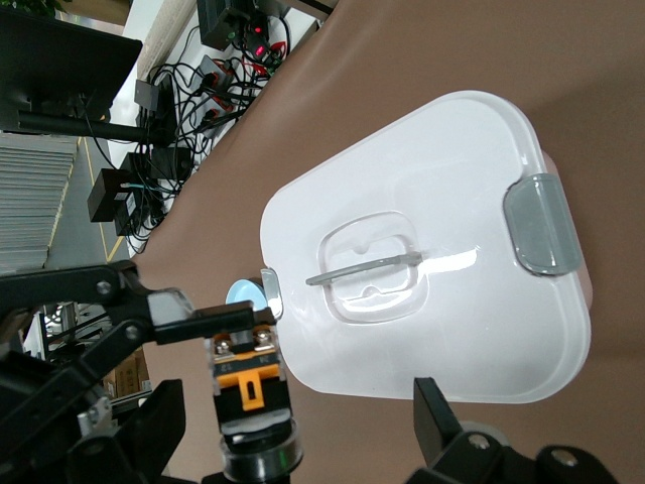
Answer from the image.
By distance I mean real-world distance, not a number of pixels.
Euclidean the point at column 168, row 299–the point at column 251, row 34 = 25.7in.
camera-to-point at column 66, row 57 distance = 32.5in.
the point at column 251, row 34 depth (from camera) = 28.0in.
